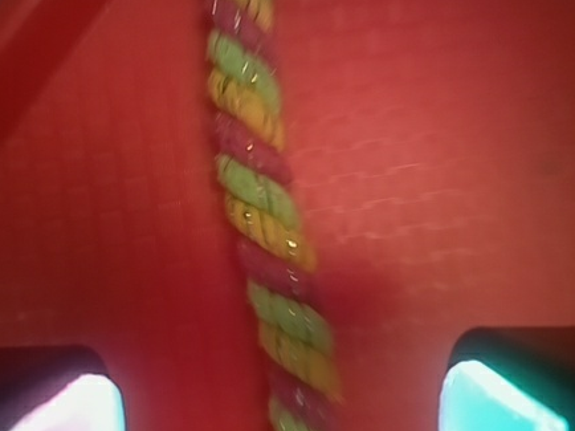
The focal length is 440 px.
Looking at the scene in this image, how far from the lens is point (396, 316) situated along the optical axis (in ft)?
0.40

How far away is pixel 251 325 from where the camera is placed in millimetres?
116

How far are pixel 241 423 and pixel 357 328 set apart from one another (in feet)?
0.13

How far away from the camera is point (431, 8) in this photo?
0.404ft

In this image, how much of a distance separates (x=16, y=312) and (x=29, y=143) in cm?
4.6

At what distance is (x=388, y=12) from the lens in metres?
0.12

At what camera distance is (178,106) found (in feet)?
0.38

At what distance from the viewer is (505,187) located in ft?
0.41

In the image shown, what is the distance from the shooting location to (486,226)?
0.12m

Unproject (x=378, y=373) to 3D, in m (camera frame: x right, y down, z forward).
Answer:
(0.025, 0.043, 0.120)

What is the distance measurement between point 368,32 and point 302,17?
19 millimetres

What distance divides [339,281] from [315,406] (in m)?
0.03

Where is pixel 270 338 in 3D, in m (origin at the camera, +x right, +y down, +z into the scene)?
(-0.004, 0.029, 0.103)

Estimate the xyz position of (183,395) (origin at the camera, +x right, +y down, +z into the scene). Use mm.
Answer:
(-28, 48, 115)

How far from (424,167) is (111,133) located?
0.09m

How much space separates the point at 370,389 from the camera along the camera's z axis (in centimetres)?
12.0

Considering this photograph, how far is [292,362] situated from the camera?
0.10 m

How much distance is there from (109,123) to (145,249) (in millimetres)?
35
